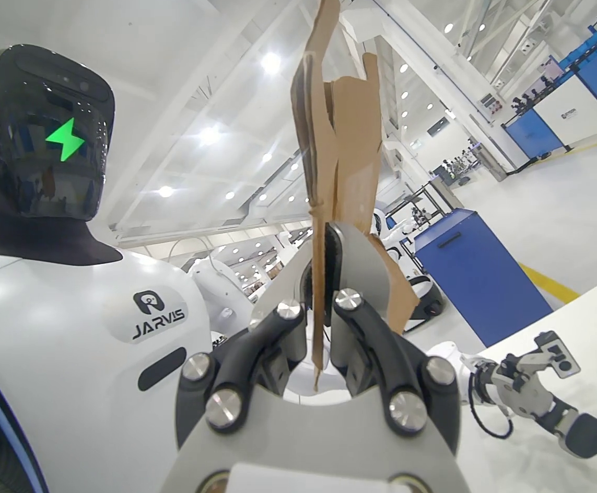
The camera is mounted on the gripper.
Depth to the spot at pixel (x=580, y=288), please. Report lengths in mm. 1440 millimetres.
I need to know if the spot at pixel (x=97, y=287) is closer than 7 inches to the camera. No.
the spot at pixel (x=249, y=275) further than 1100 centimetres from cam No.
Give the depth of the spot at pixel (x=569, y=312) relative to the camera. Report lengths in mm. 546 millimetres.
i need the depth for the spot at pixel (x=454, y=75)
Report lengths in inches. 145.3 inches.
